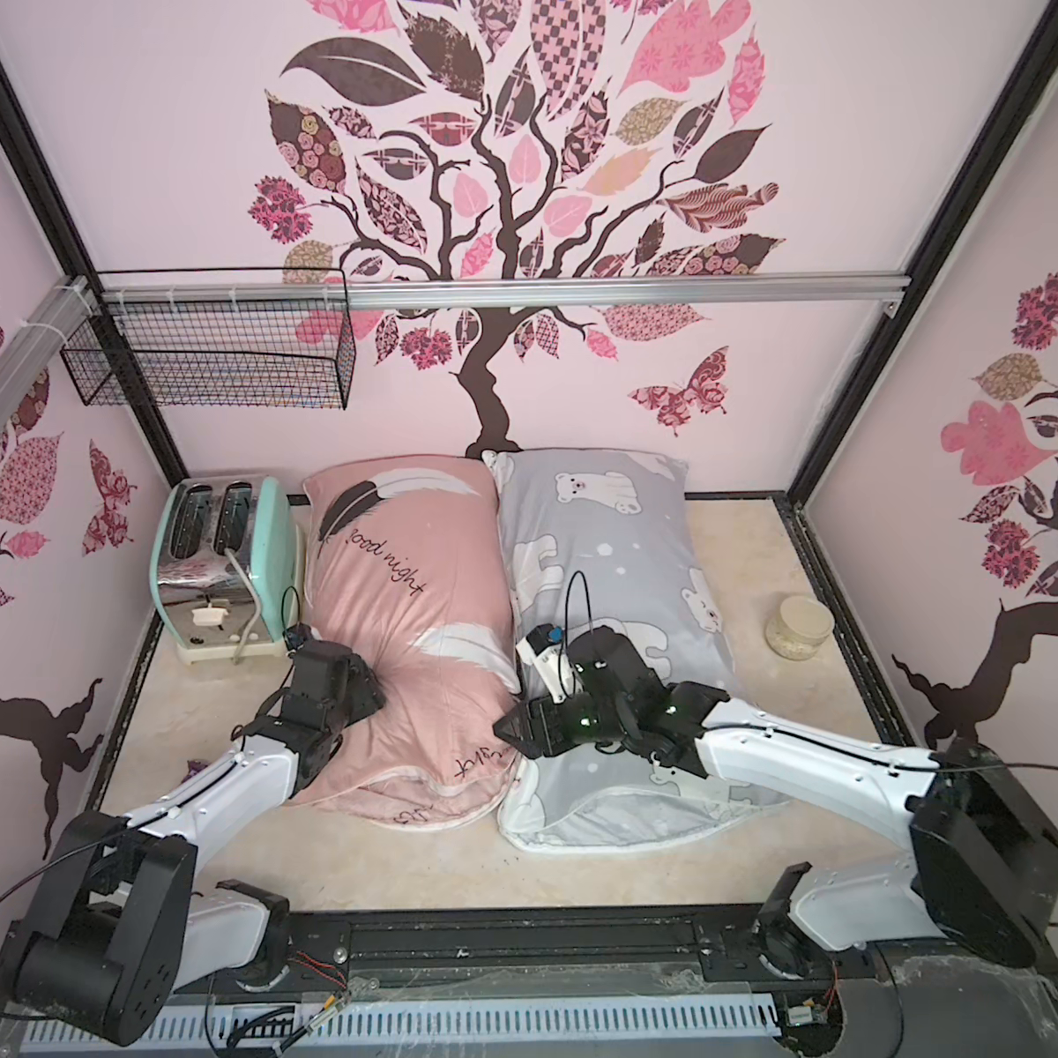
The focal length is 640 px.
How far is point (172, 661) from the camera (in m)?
1.002
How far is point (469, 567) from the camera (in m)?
0.951
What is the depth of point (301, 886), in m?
0.805
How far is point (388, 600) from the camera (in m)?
0.908
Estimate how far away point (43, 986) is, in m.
0.411
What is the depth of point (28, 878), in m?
0.411
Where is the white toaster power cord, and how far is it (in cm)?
(250, 627), 94.0 cm
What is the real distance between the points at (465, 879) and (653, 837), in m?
0.252
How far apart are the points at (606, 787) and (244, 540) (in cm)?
61.3
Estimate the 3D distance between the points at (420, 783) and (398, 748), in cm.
6.3
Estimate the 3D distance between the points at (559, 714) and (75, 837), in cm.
47.5
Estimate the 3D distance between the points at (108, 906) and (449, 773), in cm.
41.0
